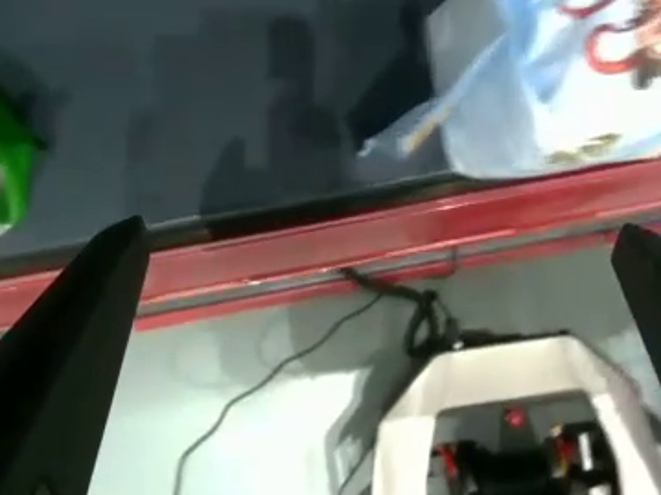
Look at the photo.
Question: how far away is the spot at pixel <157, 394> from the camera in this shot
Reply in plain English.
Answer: Depth: 114.8 cm.

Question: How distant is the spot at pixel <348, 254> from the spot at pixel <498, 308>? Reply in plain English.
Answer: It comes to 96.8 cm.

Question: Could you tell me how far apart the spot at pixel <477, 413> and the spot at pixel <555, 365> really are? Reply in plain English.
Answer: They're about 15.0 cm apart.

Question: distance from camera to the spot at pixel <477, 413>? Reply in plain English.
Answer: I'd estimate 95.9 cm.

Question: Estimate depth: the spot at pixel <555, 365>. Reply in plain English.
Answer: 97.5 cm from the camera.

